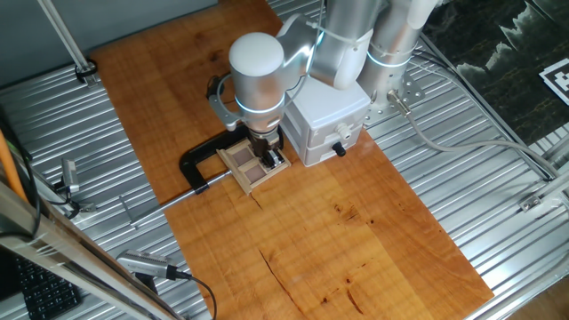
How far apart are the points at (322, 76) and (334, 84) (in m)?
0.027
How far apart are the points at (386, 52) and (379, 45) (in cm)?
2.6
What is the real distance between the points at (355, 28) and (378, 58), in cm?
40.0
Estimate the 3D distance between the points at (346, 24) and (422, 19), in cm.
35.1
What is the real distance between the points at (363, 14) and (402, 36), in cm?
35.1
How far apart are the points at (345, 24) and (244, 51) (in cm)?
18.0
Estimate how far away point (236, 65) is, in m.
0.694
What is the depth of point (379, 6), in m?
0.690
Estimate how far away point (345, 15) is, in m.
0.687
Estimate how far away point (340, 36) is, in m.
0.713
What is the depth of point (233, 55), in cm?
67.9
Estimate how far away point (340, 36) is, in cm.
71.3
